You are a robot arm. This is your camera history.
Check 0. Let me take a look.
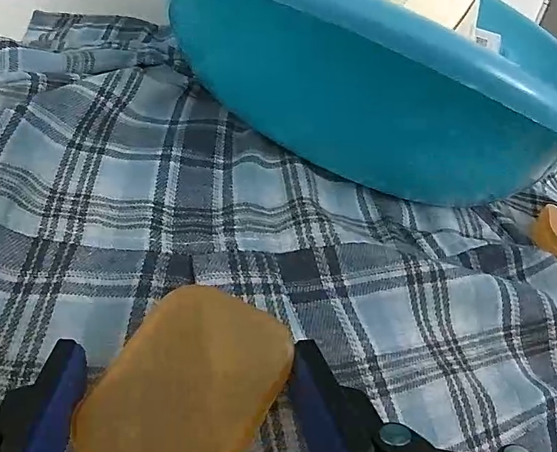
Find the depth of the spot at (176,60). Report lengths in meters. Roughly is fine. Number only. 0.24
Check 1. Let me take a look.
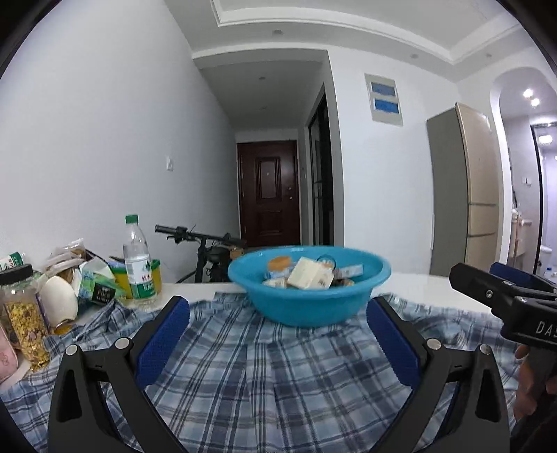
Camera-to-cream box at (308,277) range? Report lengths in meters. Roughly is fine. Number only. 0.39
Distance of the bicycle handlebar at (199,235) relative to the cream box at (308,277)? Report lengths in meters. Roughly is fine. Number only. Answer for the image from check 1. 0.71
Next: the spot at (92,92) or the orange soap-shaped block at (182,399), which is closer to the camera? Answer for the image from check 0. orange soap-shaped block at (182,399)
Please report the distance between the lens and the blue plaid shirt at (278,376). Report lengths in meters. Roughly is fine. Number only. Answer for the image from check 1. 0.24
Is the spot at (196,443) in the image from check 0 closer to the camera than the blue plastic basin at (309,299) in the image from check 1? yes
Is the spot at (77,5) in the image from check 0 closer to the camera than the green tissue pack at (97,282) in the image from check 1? yes
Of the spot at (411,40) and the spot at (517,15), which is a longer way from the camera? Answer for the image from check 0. spot at (517,15)
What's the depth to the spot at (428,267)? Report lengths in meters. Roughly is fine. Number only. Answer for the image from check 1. 1.69
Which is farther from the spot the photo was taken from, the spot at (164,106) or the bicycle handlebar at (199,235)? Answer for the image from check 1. spot at (164,106)
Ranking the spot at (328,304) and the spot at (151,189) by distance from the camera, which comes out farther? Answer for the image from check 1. spot at (151,189)
